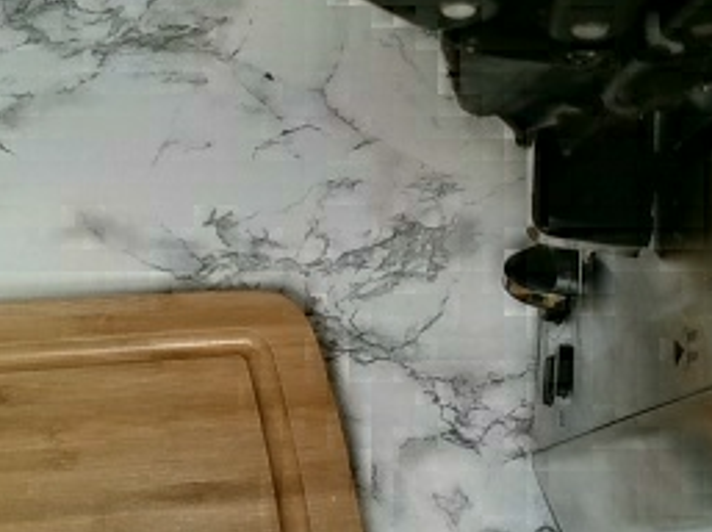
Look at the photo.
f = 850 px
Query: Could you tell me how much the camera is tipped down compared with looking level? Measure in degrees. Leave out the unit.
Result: 72
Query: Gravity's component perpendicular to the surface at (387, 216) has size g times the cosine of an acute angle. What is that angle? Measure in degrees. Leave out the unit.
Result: 0
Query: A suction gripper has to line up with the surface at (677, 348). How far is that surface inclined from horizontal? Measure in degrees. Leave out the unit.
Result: 86
